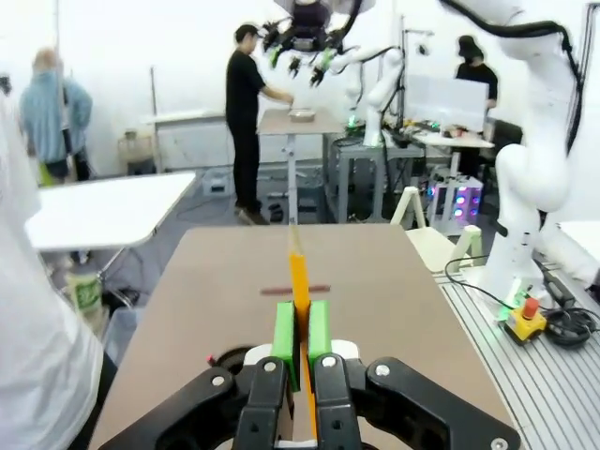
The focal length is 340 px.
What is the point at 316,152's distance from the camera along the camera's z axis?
13.987ft

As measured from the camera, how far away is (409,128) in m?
2.73

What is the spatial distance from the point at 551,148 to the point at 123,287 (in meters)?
2.44

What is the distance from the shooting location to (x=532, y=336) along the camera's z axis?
65.3cm

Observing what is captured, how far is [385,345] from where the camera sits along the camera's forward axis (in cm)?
53.8

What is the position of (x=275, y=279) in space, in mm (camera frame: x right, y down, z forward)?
(-57, 100, 707)

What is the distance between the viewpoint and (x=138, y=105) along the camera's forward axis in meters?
3.81

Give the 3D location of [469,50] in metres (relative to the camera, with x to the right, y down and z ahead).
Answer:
(1.385, -1.512, 2.305)

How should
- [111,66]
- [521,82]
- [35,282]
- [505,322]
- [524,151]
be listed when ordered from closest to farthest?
1. [35,282]
2. [524,151]
3. [505,322]
4. [521,82]
5. [111,66]

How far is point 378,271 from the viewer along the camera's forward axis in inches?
28.79

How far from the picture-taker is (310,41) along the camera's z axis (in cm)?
55.9

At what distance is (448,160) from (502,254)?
272.2 cm

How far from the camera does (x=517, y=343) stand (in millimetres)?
670

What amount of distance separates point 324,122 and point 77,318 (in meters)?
2.26

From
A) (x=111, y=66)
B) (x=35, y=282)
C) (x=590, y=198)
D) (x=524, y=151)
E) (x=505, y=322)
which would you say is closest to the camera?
(x=35, y=282)

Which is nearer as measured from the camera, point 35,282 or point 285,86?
point 35,282

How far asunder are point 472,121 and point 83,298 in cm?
278.2

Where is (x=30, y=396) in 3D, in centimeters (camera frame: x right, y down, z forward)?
(-43.3, 26.1, 36.9)

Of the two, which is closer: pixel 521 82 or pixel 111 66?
pixel 521 82

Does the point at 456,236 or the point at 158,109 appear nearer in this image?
the point at 456,236

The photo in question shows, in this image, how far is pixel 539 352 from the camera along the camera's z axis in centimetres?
63.0

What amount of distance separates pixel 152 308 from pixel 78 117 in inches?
90.99

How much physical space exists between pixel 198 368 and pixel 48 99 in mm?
2478
